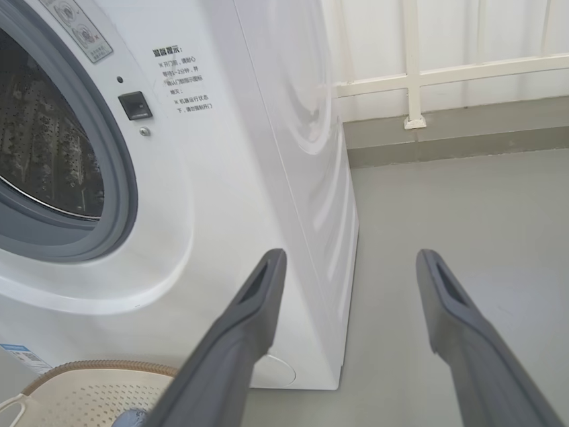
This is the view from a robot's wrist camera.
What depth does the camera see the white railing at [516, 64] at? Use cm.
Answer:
83.9 cm
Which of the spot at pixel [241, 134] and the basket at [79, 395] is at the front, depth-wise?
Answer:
The spot at pixel [241, 134]
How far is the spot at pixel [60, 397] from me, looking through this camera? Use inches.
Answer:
20.7 in
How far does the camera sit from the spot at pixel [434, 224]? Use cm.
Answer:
73.3 cm
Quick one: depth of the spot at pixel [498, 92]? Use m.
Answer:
1.005 m
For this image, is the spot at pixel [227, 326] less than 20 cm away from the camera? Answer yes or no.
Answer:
Yes
